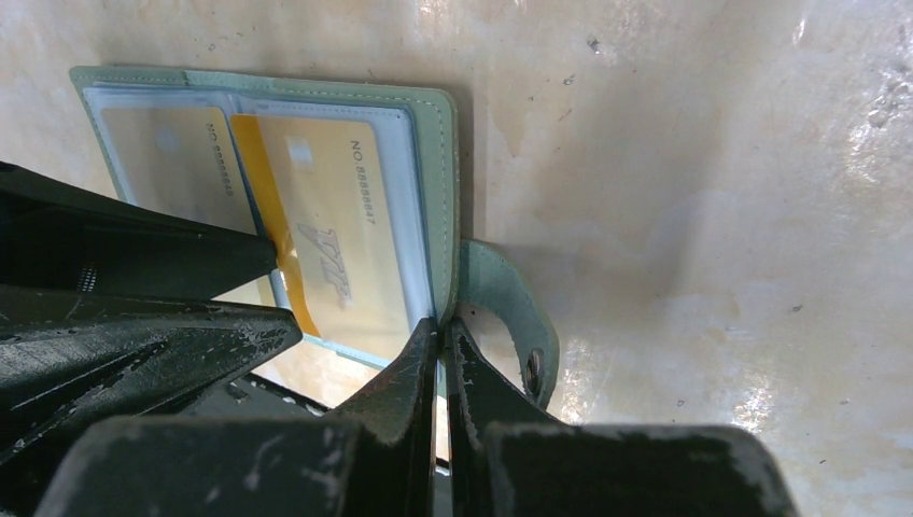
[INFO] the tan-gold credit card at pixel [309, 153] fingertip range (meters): 0.066
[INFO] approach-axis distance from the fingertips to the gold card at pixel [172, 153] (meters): 0.054
